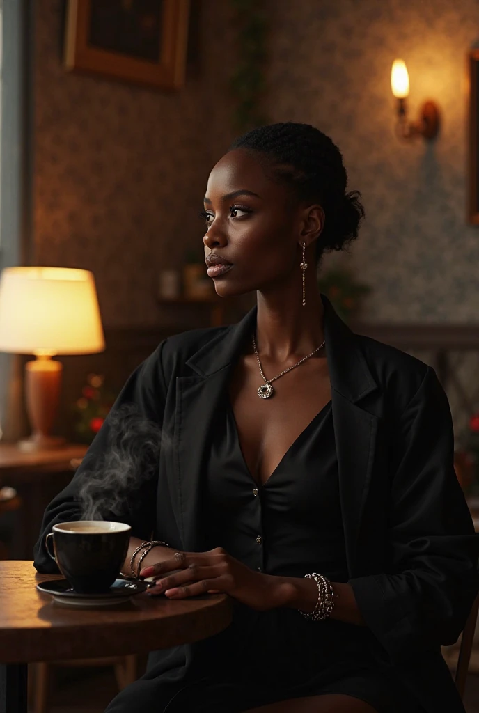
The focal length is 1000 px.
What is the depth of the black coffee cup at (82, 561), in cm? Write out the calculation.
Opposite edges: (45, 548), (128, 548)
Actual size: about 11.2 cm
Size in the image = 128 - 45 = 83 px
Depth = focal length * actual size / size in the image = 1000 * 11.2 / 83 = 134.9 cm
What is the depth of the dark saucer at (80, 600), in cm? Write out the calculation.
Opposite edges: (36, 587), (148, 586)
Actual size: about 15.3 cm
Size in the image = sqrt((148 - 36)^2 + (587 - 586)^2) = 112 px
Depth = focal length * actual size / size in the image = 1000 * 15.3 / 112 = 136.6 cm
